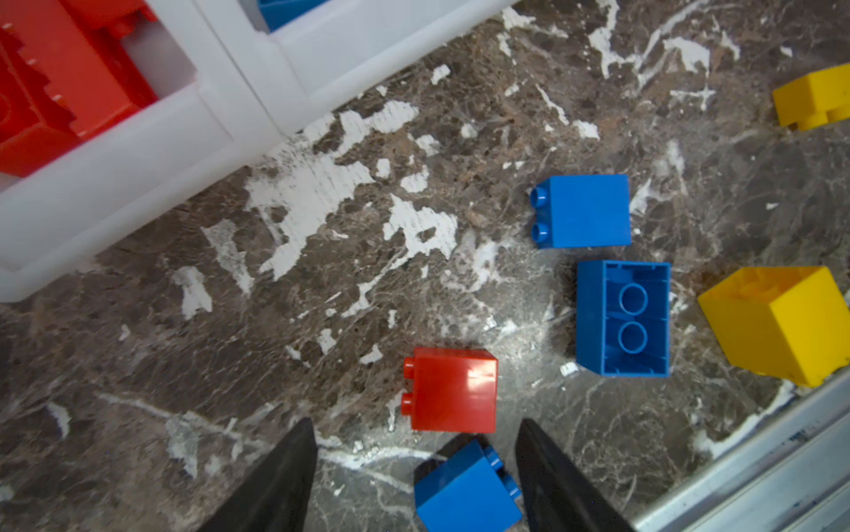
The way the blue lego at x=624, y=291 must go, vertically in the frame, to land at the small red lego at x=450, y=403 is down.
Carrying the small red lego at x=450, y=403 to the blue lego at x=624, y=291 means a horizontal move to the right in the frame.
